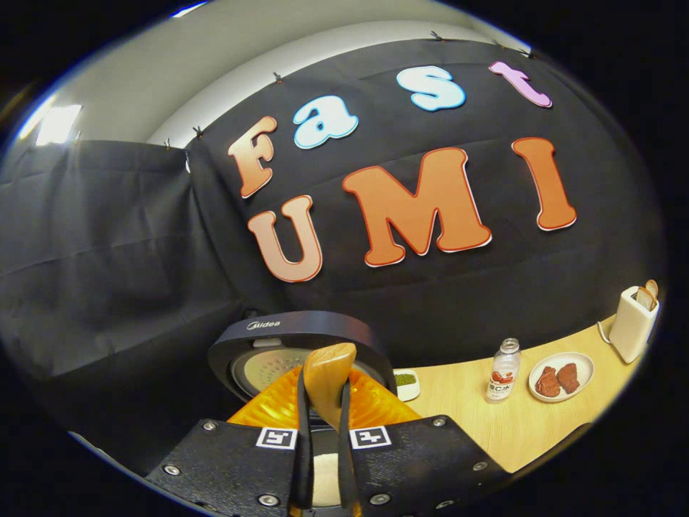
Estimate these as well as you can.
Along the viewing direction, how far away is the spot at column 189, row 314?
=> 66.5 cm
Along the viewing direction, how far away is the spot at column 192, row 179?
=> 88.7 cm
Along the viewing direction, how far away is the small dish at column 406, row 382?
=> 53.1 cm
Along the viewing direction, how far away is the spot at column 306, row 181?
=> 68.8 cm
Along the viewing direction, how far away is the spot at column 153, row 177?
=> 68.4 cm
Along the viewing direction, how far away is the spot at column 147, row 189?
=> 64.5 cm
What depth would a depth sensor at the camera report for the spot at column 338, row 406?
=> 10.0 cm
